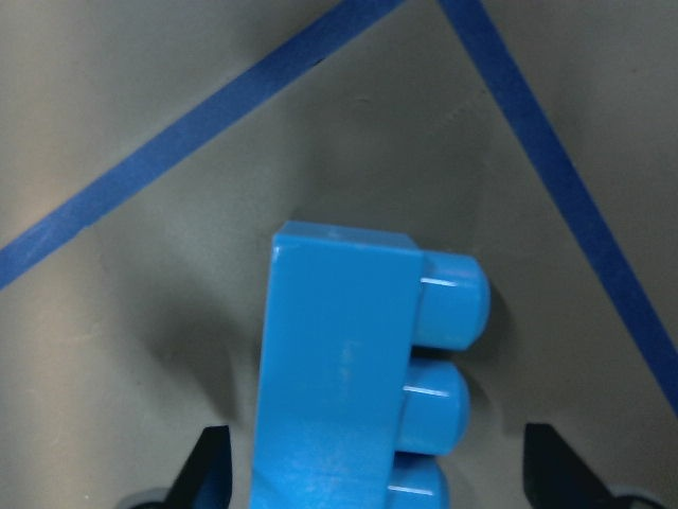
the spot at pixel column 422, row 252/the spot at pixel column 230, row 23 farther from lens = the spot at pixel column 230, row 23
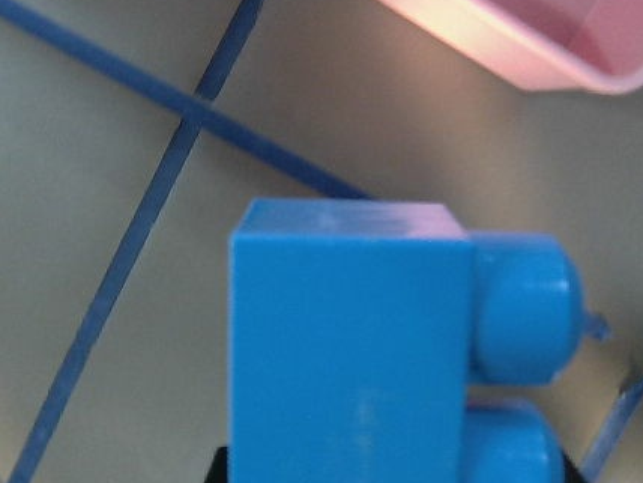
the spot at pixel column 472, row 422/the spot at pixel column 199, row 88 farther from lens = the spot at pixel column 199, row 88
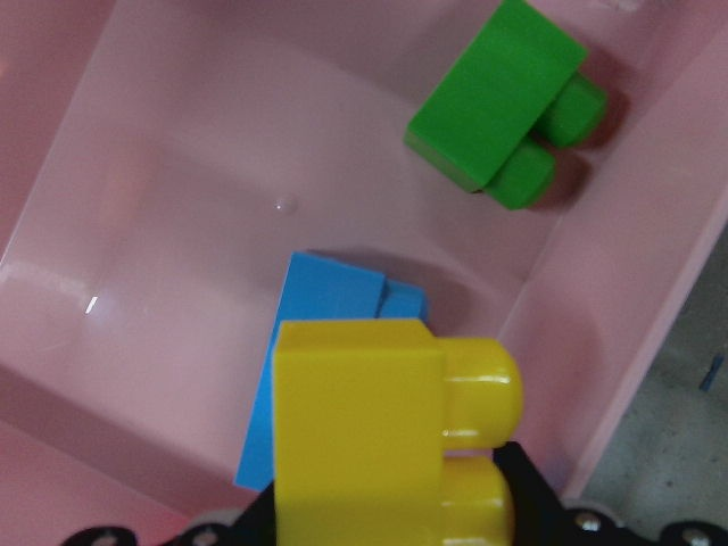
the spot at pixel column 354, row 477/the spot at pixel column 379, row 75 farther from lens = the spot at pixel column 379, row 75
